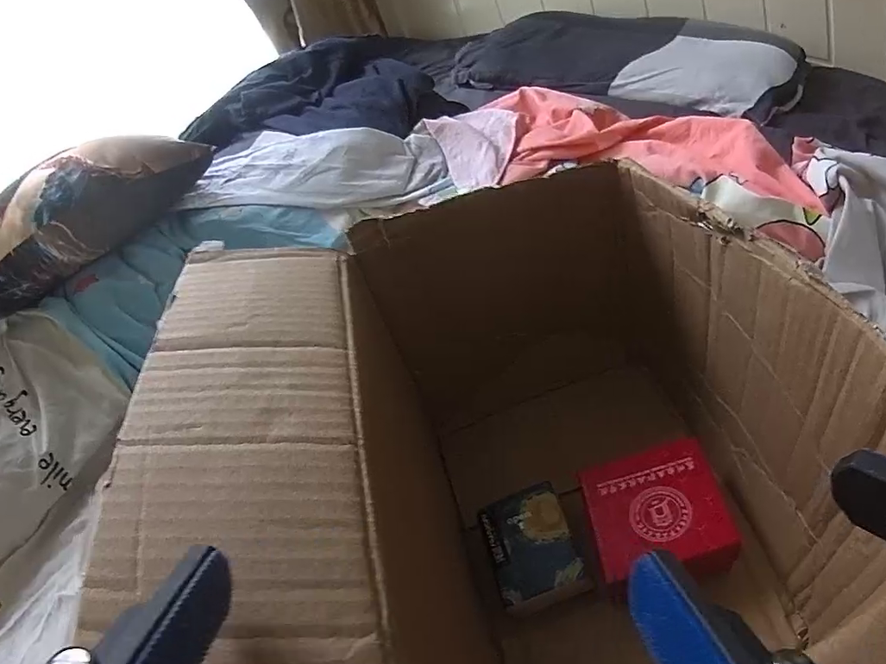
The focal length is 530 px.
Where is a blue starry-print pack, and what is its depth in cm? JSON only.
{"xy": [531, 548], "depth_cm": 26.3}
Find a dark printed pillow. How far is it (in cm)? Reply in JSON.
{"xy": [62, 221], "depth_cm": 44.8}
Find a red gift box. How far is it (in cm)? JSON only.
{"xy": [656, 514], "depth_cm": 24.1}
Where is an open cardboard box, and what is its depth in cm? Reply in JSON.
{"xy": [243, 505], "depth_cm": 13.7}
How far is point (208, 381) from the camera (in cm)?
17.0
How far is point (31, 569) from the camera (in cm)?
39.8
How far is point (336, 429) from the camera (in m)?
0.17
